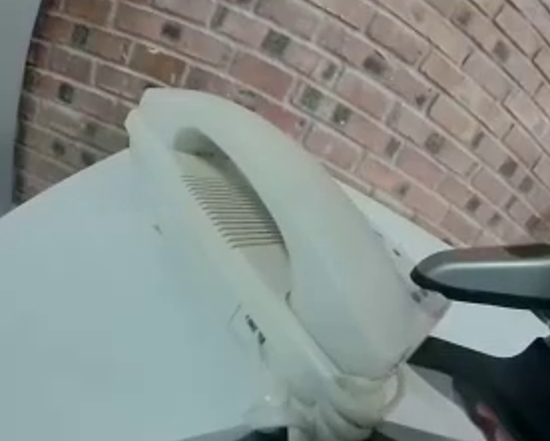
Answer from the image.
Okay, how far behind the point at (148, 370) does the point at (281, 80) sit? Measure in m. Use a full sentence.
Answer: The distance from the camera to the point at (281, 80) minus the distance to the point at (148, 370) comes out to 0.415 metres.
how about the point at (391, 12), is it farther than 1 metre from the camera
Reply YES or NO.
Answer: NO
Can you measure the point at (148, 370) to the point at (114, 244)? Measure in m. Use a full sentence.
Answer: The estimated distance from the point at (114, 244) to the point at (148, 370) is 0.088 metres.
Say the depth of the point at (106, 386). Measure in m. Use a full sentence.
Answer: The estimated depth of the point at (106, 386) from the camera is 0.105 metres.
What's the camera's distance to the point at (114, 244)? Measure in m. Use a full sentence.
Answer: Measured from the camera, the point at (114, 244) is 0.178 metres away.
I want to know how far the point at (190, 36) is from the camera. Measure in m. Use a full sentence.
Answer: The point at (190, 36) has a depth from the camera of 0.507 metres.
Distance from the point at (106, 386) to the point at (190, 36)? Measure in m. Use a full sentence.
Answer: Measured in 3D, the distance from the point at (190, 36) to the point at (106, 386) is 0.569 metres.
